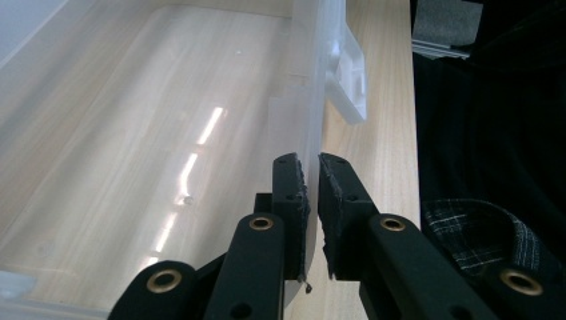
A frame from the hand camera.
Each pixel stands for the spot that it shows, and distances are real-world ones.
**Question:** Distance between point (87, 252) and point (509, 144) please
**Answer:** Straight-line distance, point (87, 252) to point (509, 144): 36.1 centimetres.

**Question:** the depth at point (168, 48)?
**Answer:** The z-distance from the camera to point (168, 48) is 28.7 centimetres.

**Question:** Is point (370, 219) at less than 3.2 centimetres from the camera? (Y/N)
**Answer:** N

